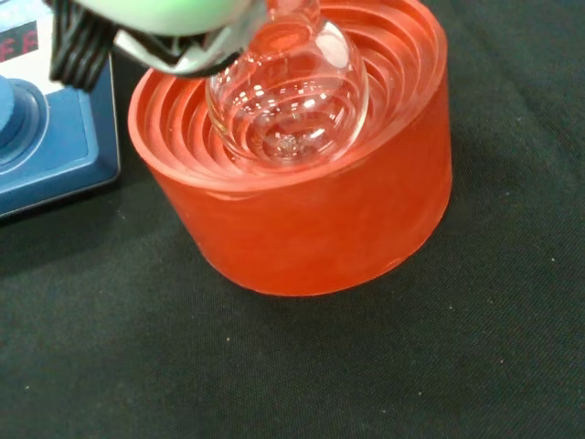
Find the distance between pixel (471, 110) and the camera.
20.5 centimeters
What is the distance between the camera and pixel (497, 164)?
18.6 centimeters
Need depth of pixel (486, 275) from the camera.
16.1 centimeters
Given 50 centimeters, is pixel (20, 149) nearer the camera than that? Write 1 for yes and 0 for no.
1
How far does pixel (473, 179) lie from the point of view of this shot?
18.4 centimeters
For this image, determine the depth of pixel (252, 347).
16.4 centimeters
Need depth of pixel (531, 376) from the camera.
14.0 centimeters
